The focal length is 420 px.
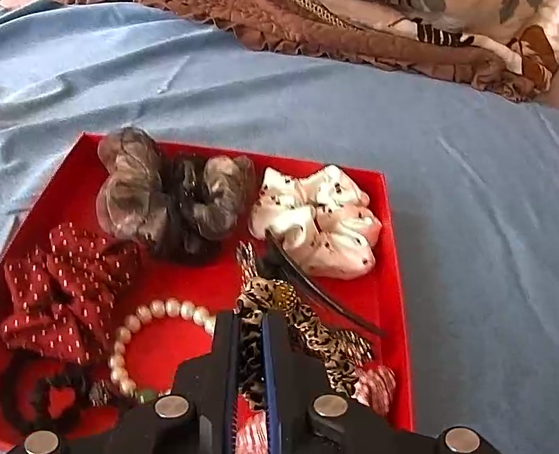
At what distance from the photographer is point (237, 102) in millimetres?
415

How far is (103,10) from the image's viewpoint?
1.606ft

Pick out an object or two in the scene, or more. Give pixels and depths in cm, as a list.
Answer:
- blue bed [530,233]: 33.5 cm
- red tray [389,274]: 25.3 cm

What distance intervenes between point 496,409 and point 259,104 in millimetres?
345

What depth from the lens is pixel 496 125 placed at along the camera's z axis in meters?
0.46

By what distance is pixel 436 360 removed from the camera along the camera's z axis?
0.24 m

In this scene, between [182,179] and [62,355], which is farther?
[182,179]

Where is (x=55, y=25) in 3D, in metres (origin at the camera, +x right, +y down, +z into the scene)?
(-0.305, -0.276, 0.473)

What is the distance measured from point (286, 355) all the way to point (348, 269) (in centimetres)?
17.2

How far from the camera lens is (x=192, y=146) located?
0.996ft

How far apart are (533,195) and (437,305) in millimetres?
198

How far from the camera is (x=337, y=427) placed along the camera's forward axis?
74 mm

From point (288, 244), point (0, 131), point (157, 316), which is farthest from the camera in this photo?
point (0, 131)

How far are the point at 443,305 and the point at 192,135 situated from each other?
252mm

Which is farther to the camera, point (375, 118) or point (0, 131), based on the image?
point (375, 118)

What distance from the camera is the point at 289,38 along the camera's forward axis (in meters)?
0.52

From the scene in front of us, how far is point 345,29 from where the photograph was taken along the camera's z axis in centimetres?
49.6

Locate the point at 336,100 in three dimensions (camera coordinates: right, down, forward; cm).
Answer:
(6.4, -13.8, 44.4)
